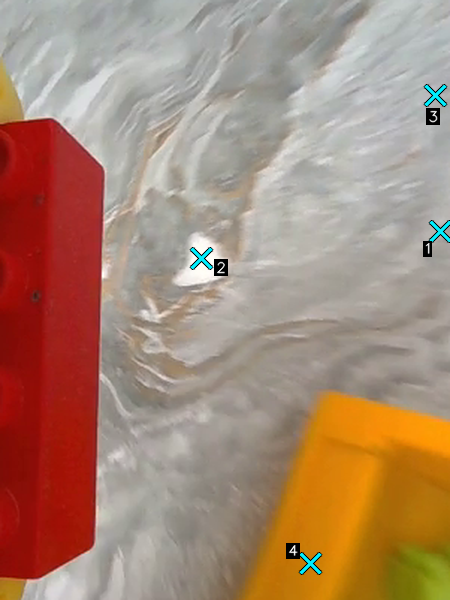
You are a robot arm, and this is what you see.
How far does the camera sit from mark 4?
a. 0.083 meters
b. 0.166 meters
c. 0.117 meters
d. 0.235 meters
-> b. 0.166 meters
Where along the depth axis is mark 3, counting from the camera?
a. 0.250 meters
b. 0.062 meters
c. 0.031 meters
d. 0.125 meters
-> a. 0.250 meters
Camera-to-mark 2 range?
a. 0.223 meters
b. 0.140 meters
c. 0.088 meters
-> a. 0.223 meters
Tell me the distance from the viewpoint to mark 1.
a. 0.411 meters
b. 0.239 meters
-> b. 0.239 meters
